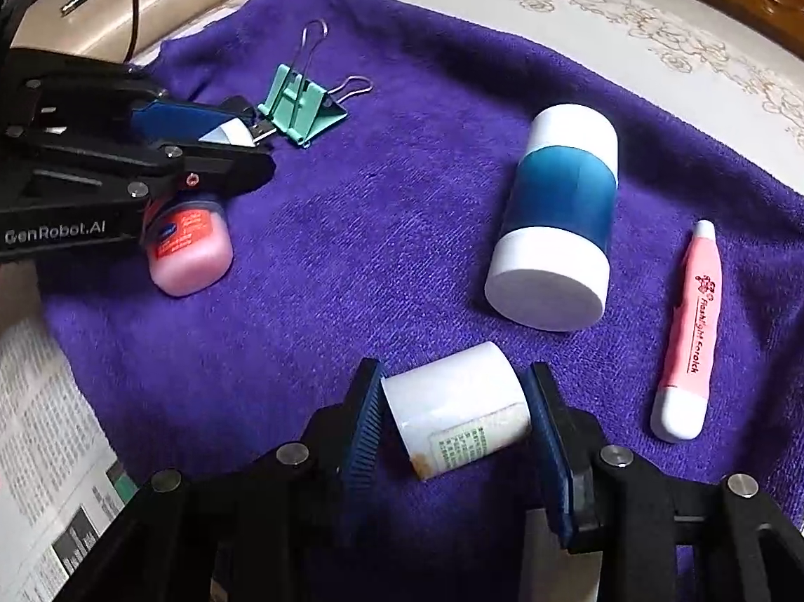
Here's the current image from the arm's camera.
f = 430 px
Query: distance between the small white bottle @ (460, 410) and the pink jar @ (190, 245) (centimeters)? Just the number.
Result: 11
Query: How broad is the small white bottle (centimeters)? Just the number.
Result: 3
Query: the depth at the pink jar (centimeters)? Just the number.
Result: 13
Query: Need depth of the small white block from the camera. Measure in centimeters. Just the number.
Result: 8
